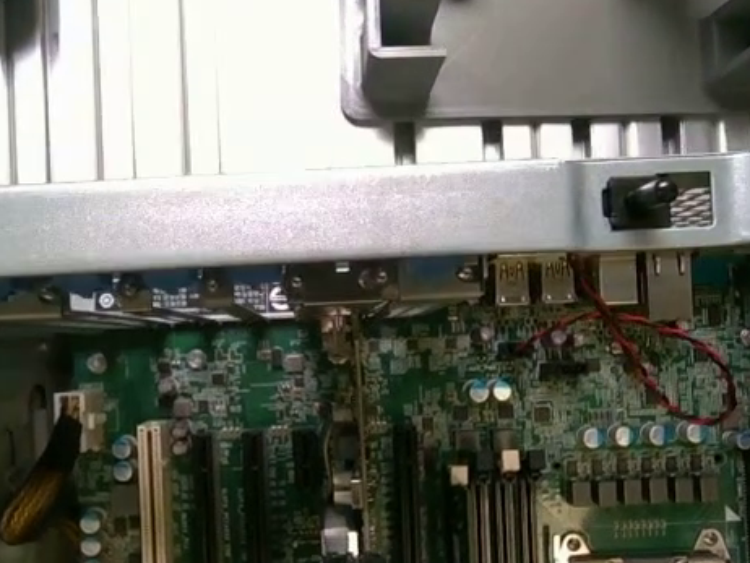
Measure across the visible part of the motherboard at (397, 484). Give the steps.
Physical size ≈ 27.8 cm
Opposite edges: (77, 484), (747, 484)
Size in pixels = 747 − 77 = 670 px
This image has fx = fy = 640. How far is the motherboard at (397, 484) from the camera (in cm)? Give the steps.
Distance = focal length × physical size / size in pixels = 640 × 27.8 / 670 = 26.6 cm
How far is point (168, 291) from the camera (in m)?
0.151
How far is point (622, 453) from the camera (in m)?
0.261
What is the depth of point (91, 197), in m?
0.115
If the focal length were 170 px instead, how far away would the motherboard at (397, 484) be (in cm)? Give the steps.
Distance = focal length × physical size / size in pixels = 170 × 27.8 / 670 = 7.1 cm
